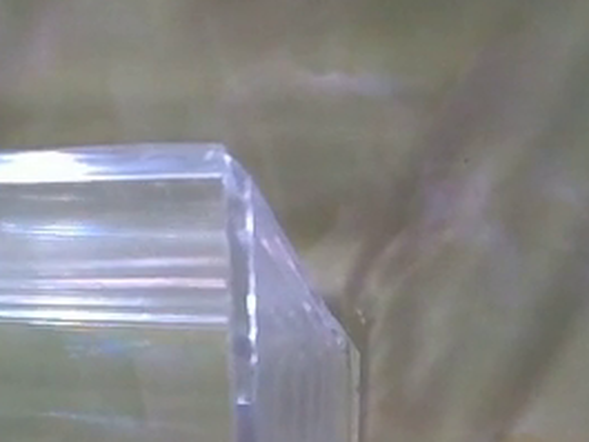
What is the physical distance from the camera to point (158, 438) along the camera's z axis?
5.58 inches

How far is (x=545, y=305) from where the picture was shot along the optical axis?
0.427 feet

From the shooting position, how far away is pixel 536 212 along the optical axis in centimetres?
13.1

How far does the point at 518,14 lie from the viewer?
132 mm

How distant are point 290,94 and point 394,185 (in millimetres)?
22

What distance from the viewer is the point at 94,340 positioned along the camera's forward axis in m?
0.145

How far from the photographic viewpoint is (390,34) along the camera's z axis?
0.136 meters

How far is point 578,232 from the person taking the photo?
12.9cm

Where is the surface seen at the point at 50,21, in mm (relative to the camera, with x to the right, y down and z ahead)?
(-42, -34, 148)

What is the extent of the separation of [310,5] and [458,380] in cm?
6.3

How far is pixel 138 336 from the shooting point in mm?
143

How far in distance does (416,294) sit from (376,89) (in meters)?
0.032

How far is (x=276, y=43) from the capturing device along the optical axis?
0.139m

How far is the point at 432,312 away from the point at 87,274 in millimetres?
55

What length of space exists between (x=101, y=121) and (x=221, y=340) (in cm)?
4.2

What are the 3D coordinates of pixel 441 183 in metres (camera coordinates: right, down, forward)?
(0.022, -0.006, 0.134)

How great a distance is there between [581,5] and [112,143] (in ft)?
0.251

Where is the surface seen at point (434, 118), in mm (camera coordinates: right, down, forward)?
(21, -16, 134)
